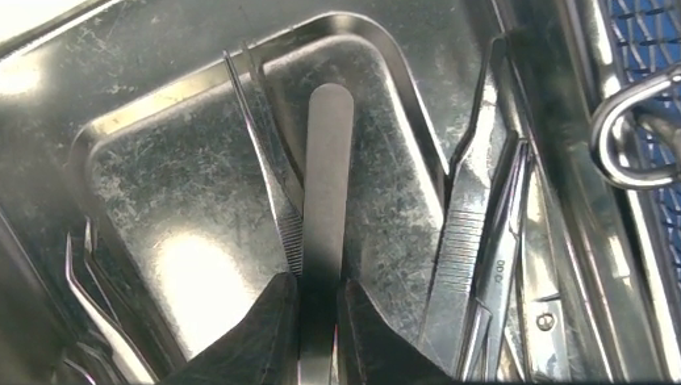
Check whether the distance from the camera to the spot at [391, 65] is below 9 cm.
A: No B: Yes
A
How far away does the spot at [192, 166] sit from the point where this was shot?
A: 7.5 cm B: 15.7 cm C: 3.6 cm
B
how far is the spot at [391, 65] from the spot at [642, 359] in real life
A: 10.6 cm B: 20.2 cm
A
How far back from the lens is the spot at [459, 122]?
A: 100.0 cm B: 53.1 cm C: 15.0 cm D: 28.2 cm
C
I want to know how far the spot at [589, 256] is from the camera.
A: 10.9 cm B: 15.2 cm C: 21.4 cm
B
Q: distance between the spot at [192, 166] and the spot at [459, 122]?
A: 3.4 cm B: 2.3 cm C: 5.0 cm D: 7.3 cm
D
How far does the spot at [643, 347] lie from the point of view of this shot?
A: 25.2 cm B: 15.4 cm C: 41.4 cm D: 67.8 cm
B
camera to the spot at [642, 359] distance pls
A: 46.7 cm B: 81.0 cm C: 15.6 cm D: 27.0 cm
C
